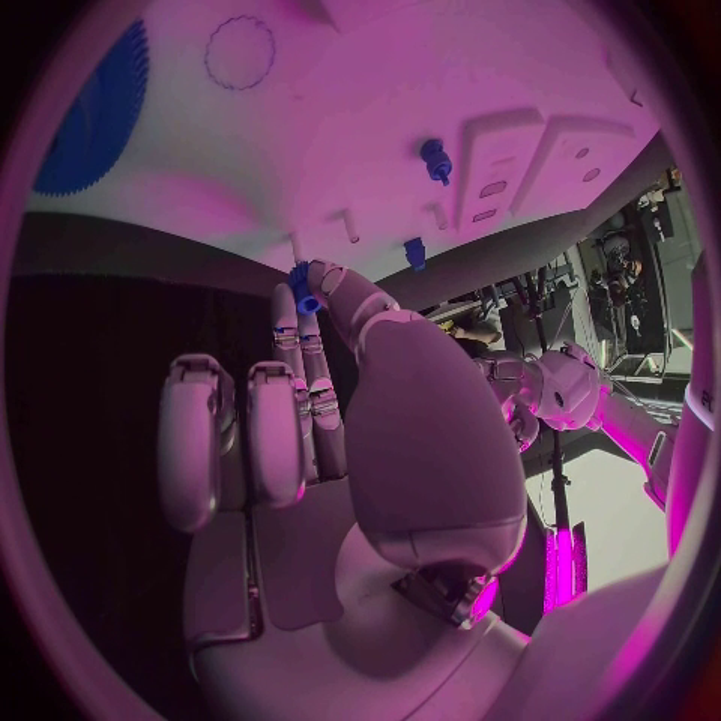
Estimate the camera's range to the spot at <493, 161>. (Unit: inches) 3.4 inches
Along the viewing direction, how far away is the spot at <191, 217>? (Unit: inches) 3.0 inches
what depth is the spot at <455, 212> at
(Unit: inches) 5.9 inches
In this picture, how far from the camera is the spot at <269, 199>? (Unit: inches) 3.7 inches
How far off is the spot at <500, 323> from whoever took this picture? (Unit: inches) 45.6 inches
